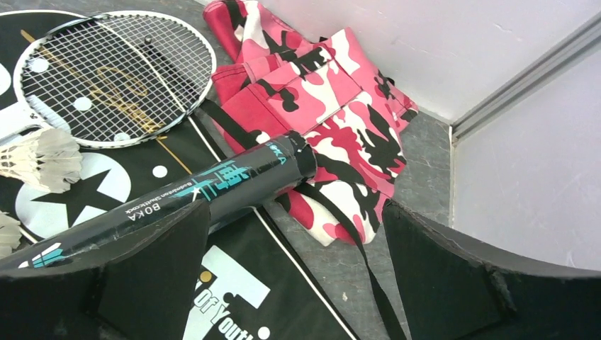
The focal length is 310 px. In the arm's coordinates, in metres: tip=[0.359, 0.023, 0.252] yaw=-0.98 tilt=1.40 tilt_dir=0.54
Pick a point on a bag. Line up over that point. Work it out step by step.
Bag: at (234, 283)
Where the gripper would land: (233, 280)
Gap right in the picture ≈ 0.001 m
Gap up in the picture ≈ -0.004 m
Picture right, in the arm's axes = (cos(yaw), sin(yaw)) = (cos(-0.98), sin(-0.98)) = (0.557, -0.830)
Picture up, in the arm's axes = (-sin(yaw), cos(yaw)) = (0.830, 0.557)
Move = gap right * picture right + gap up * picture up = 0.001 * (0.557, -0.830) + (-0.004) * (0.830, 0.557) = (-0.003, -0.003) m
Target = tip + move = (0.359, 0.023) + (-0.003, -0.003) = (0.356, 0.020) m
Length of the move = sqrt((-0.003)^2 + (-0.003)^2) = 0.004 m
Lined up already (within 0.02 m)? 0.004 < 0.02, so yes
